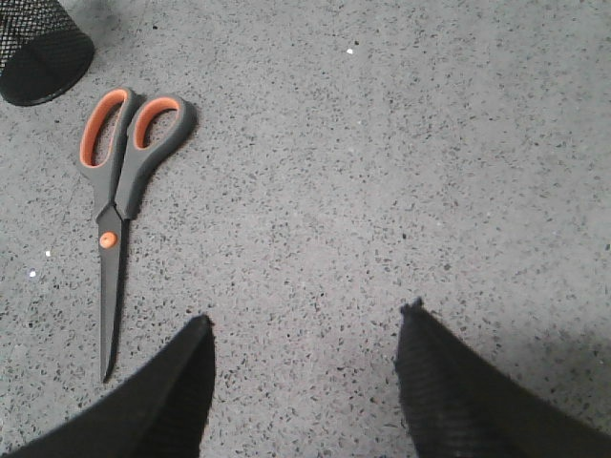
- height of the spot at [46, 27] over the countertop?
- 4.0 cm
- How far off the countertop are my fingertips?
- 11.3 cm
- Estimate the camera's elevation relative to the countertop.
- 22.8 cm
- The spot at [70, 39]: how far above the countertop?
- 2.1 cm
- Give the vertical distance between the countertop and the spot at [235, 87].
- 0.0 cm
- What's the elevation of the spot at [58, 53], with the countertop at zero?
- 2.1 cm
